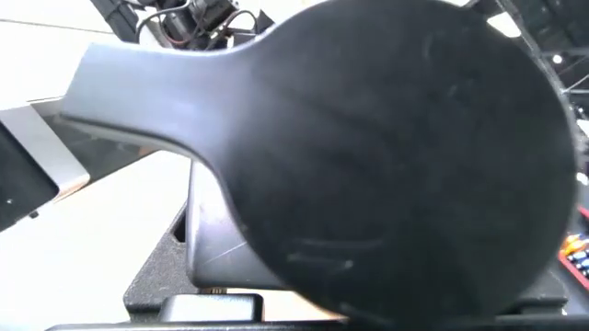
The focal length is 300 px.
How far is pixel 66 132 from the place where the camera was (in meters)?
0.456

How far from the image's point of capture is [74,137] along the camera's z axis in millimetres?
462

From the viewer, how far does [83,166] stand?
1.500 feet

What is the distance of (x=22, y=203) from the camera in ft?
1.278
